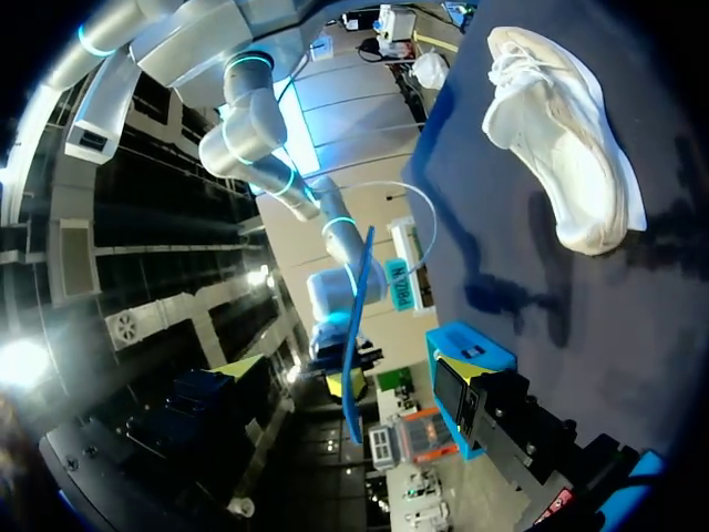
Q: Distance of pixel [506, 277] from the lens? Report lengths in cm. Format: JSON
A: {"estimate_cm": 42.0}
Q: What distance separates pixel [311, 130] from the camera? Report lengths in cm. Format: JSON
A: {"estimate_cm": 206.5}
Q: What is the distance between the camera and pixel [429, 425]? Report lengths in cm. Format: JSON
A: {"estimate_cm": 249.1}
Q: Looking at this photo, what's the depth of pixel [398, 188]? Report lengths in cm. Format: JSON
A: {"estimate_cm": 215.0}
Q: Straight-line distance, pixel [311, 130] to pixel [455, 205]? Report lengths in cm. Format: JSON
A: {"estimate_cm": 206.9}
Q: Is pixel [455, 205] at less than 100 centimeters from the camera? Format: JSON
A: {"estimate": true}
